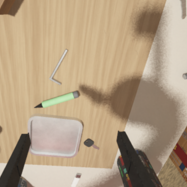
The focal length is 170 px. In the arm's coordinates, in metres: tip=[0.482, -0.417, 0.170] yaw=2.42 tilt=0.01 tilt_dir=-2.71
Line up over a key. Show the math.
Key: pixel (90, 143)
Going straight down, the gripper lands at: (71, 72)
Error right in the image ~ 0.039 m
Error up in the image ~ -0.168 m
Image right, in the arm's axes = (cos(yaw), sin(yaw)) = (cos(2.42), sin(2.42)) = (-0.751, 0.661)
Image up, in the arm's axes = (-sin(yaw), cos(yaw)) = (-0.661, -0.751)
Move = error right * image right + error up * image up = 0.039 * (-0.751, 0.661) + (-0.168) * (-0.661, -0.751) = (0.082, 0.152) m
Target = tip + move = (0.482, -0.417) + (0.082, 0.152) = (0.564, -0.265) m
Length of the move = sqrt(0.082**2 + 0.152**2) = 0.173 m
Lined up already (within 0.02 m)? 0.173 >= 0.02, so no
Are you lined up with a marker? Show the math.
Marker: pixel (58, 99)
Going straight down, the gripper lands at: (71, 72)
Error right in the image ~ -0.027 m
Error up in the image ~ -0.049 m
Image right, in the arm's axes = (cos(yaw), sin(yaw)) = (cos(2.42), sin(2.42)) = (-0.751, 0.661)
Image up, in the arm's axes = (-sin(yaw), cos(yaw)) = (-0.661, -0.751)
Move = error right * image right + error up * image up = -0.027 * (-0.751, 0.661) + (-0.049) * (-0.661, -0.751) = (0.053, 0.019) m
Target = tip + move = (0.482, -0.417) + (0.053, 0.019) = (0.535, -0.398) m
Length of the move = sqrt(0.053**2 + 0.019**2) = 0.056 m
Lined up (within 0.02 m)? 0.056 >= 0.02, so no
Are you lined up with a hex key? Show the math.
Hex key: pixel (57, 67)
Going straight down, the gripper lands at: (71, 72)
Error right in the image ~ -0.026 m
Error up in the image ~ 0.011 m
Image right, in the arm's axes = (cos(yaw), sin(yaw)) = (cos(2.42), sin(2.42)) = (-0.751, 0.661)
Image up, in the arm's axes = (-sin(yaw), cos(yaw)) = (-0.661, -0.751)
Move = error right * image right + error up * image up = -0.026 * (-0.751, 0.661) + 0.011 * (-0.661, -0.751) = (0.012, -0.025) m
Target = tip + move = (0.482, -0.417) + (0.012, -0.025) = (0.494, -0.442) m
Length of the move = sqrt(0.012**2 + (-0.025)**2) = 0.028 m
Lined up (within 0.02 m)? 0.028 >= 0.02, so no
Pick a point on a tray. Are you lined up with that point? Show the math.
Tray: pixel (54, 135)
Going straight down, the gripper lands at: (71, 72)
Error right in the image ~ -0.042 m
Error up in the image ~ -0.141 m
Image right, in the arm's axes = (cos(yaw), sin(yaw)) = (cos(2.42), sin(2.42)) = (-0.751, 0.661)
Image up, in the arm's axes = (-sin(yaw), cos(yaw)) = (-0.661, -0.751)
Move = error right * image right + error up * image up = -0.042 * (-0.751, 0.661) + (-0.141) * (-0.661, -0.751) = (0.125, 0.078) m
Target = tip + move = (0.482, -0.417) + (0.125, 0.078) = (0.607, -0.339) m
Length of the move = sqrt(0.125**2 + 0.078**2) = 0.147 m
Lined up (within 0.02 m)? 0.147 >= 0.02, so no
